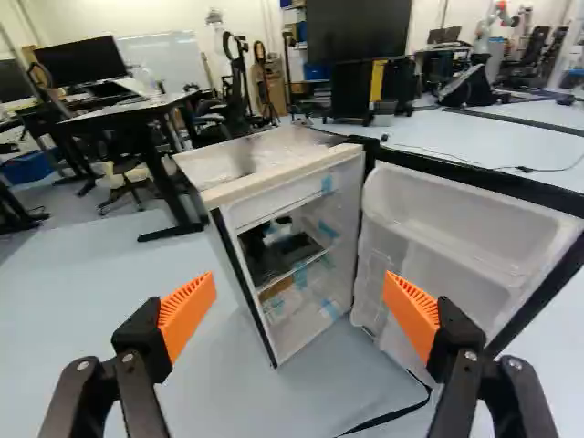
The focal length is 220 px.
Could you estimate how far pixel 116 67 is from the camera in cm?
186.7

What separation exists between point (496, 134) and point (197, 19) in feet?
17.860

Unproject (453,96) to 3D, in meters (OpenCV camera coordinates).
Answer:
(2.967, -2.586, 4.184)

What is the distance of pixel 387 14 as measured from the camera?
10.033ft

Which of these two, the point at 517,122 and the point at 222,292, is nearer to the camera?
the point at 222,292

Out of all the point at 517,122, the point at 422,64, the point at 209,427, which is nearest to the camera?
the point at 209,427

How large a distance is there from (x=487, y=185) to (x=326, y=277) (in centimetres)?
62.7

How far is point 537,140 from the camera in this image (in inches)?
105.35

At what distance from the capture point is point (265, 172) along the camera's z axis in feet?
1.630

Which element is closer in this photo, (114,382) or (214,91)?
(114,382)

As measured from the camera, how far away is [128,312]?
1163 millimetres

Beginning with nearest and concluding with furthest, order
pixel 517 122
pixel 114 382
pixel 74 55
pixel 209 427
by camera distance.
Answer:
pixel 114 382
pixel 209 427
pixel 74 55
pixel 517 122

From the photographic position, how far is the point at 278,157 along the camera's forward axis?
0.562 metres

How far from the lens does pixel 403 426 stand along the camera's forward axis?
0.714 metres

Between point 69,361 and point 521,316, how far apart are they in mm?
1697

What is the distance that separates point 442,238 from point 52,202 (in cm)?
387.1

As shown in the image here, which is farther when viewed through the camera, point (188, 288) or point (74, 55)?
point (74, 55)

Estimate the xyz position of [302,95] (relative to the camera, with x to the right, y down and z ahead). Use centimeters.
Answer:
(3.4, -306.6, 498.7)

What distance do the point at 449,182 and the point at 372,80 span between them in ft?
15.413

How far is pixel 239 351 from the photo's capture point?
3.104 feet

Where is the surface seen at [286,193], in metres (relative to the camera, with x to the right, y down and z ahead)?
(-0.039, -0.091, 0.575)

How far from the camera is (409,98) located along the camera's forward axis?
12.928ft

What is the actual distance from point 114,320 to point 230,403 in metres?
0.811
